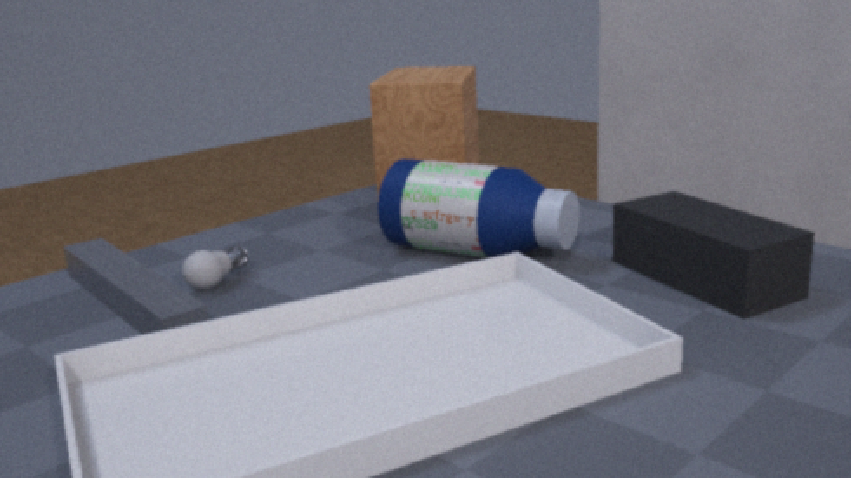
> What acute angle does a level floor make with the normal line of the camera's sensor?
Around 18 degrees.
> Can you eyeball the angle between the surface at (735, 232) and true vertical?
Around 90 degrees.
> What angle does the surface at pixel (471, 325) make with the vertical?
Around 90 degrees.
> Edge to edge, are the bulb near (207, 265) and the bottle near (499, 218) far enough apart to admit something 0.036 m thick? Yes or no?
Yes.
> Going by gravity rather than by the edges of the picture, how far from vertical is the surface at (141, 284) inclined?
Around 90 degrees.
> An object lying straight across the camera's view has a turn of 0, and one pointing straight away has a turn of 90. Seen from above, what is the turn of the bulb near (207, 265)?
Around 54 degrees.
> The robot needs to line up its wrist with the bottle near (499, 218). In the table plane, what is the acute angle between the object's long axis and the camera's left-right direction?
Around 31 degrees.
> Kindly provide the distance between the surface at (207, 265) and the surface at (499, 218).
Around 0.145 m.
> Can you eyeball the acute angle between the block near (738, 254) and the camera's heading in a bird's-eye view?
Around 25 degrees.
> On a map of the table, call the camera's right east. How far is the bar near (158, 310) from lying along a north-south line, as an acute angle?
Around 37 degrees.
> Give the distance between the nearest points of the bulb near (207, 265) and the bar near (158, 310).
Around 0.015 m.
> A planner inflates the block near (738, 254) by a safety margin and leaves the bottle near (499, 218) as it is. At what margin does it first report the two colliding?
Around 0.019 m.
